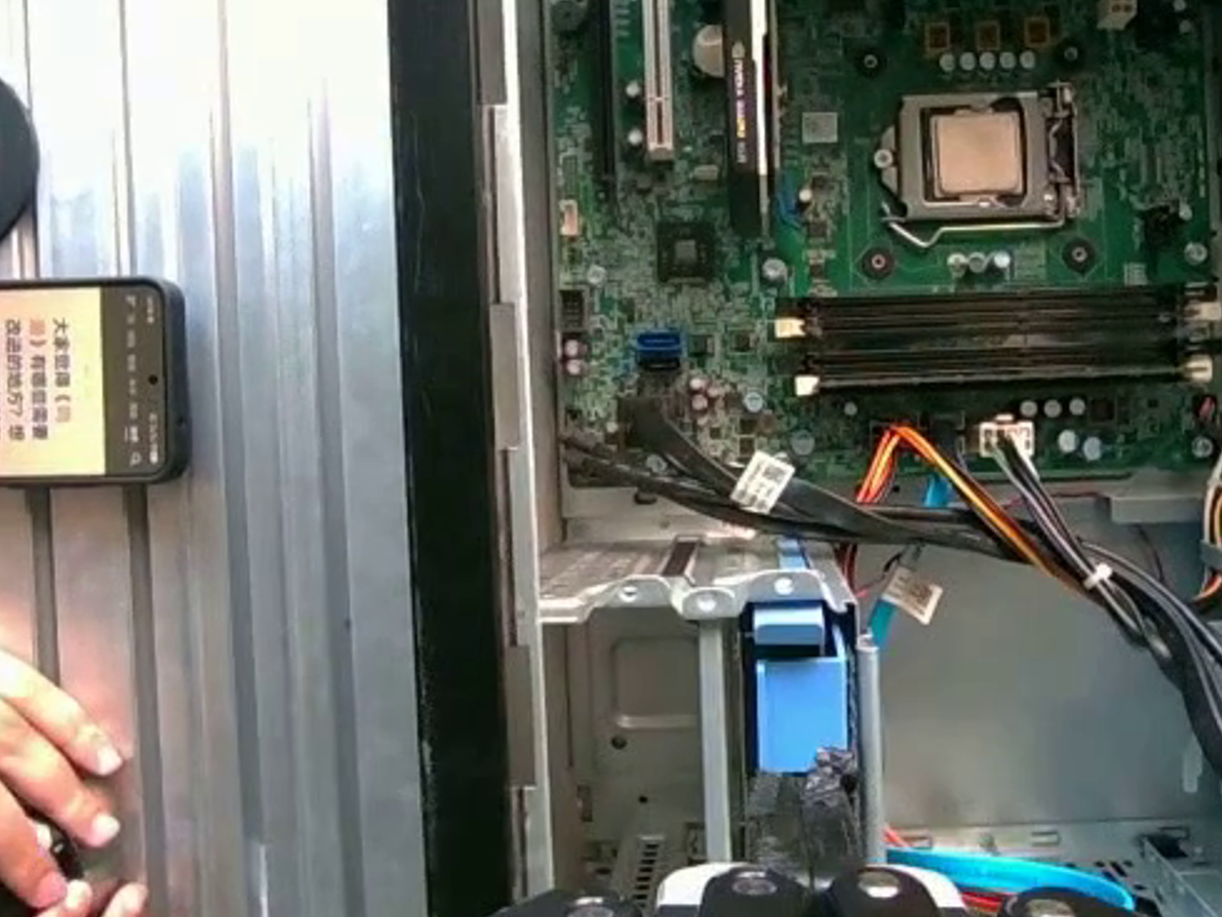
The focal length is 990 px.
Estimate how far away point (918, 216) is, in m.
0.364
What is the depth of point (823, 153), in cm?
36.9
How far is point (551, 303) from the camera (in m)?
0.367
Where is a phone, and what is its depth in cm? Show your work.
Location: (51, 378)
Opposite edges: (60, 281), (63, 484)
Span in pixels = sqrt((63 - 60)^2 + (484 - 281)^2) = 203 px
Physical span ≈ 7.8 cm
Distance from the camera = focal length * physical span / span in pixels = 990 * 7.8 / 203 = 38.0 cm
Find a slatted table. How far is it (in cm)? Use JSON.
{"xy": [211, 321], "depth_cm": 38.8}
